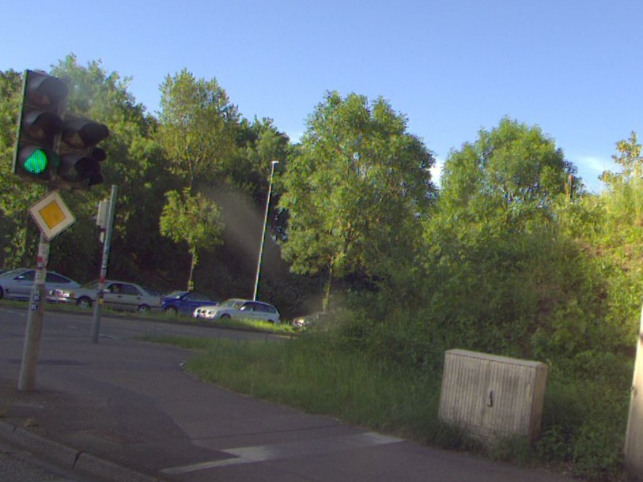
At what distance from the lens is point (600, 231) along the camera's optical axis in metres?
13.8

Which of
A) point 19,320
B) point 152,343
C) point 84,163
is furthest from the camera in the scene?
point 19,320

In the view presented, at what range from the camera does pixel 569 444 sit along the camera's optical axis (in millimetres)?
8149

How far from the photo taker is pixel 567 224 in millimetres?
14753

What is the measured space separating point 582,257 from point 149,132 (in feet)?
164

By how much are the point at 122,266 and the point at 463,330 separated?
4578 centimetres

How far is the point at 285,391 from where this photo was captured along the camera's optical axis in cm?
1112

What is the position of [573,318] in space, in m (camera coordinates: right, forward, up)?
(3.57, 10.69, -1.05)

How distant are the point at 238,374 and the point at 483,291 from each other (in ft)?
13.7

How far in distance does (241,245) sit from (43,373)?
53.1 m

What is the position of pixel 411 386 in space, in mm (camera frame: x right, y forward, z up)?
(1207, 10171, -1853)

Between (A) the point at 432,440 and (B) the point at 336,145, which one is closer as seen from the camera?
(A) the point at 432,440

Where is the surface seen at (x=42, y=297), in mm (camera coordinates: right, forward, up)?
(-11331, 33729, -2334)

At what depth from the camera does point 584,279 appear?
1214 centimetres

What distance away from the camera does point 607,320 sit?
33.7ft

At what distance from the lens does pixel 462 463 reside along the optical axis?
24.9 ft

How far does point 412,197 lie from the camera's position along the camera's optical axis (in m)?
25.3

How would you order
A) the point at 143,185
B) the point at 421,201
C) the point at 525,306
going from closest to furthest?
1. the point at 525,306
2. the point at 421,201
3. the point at 143,185

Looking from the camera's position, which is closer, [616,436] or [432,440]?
[616,436]

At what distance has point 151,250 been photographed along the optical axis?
56439 millimetres

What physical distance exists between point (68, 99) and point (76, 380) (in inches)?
2350

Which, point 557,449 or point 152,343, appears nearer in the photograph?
point 557,449

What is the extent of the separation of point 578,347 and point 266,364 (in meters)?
5.74
